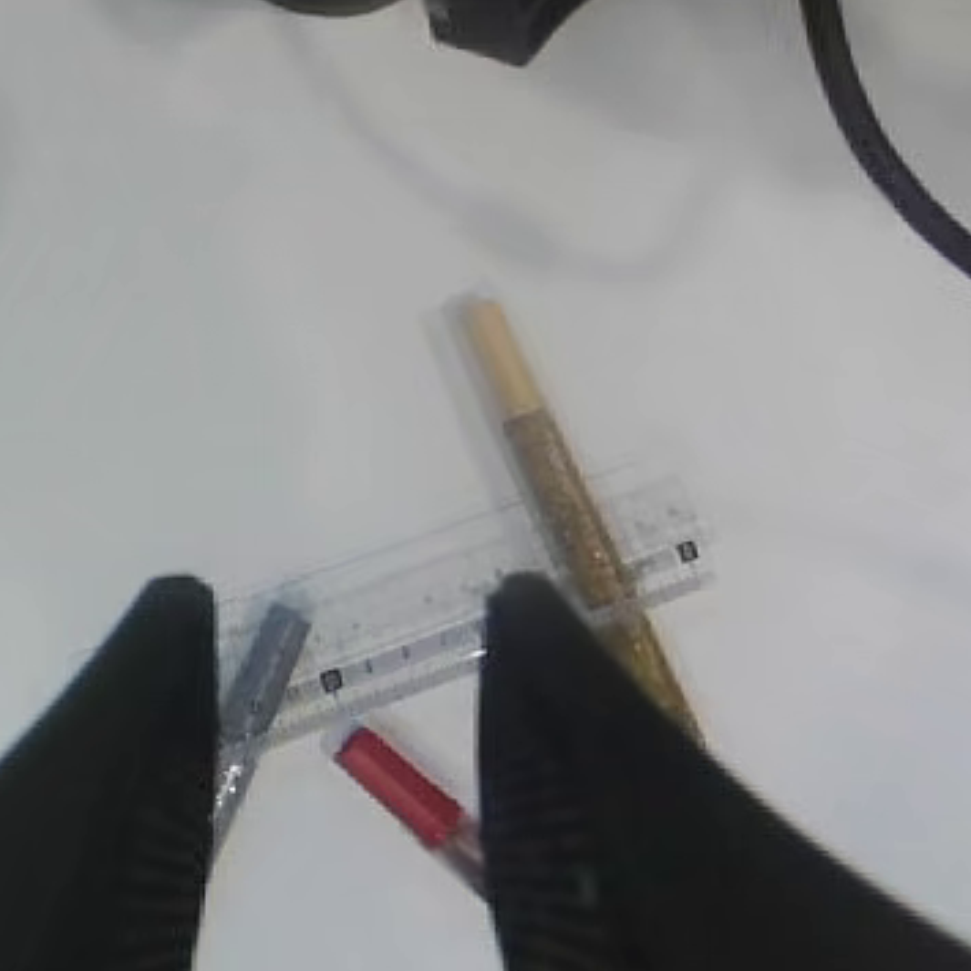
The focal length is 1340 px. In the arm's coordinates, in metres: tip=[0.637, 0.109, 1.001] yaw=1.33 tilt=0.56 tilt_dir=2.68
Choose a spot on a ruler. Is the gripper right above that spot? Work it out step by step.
Ruler: pixel (395, 616)
Where the gripper would land: (215, 592)
Gap right in the picture: about 0.048 m
Gap up in the picture: about -0.006 m
Picture right, in the arm's axes = (cos(yaw), sin(yaw)) = (cos(1.33), sin(1.33)) = (0.238, 0.971)
Picture up, in the arm's axes = (-sin(yaw), cos(yaw)) = (-0.971, 0.238)
Move = gap right * picture right + gap up * picture up = 0.048 * (0.238, 0.971) + (-0.006) * (-0.971, 0.238) = (0.017, 0.045) m
Target = tip + move = (0.637, 0.109) + (0.017, 0.045) = (0.654, 0.154) m
Length of the move = sqrt(0.017^2 + 0.045^2) = 0.048 m
Lined up (within 0.02 m)? 0.048 >= 0.02, so no
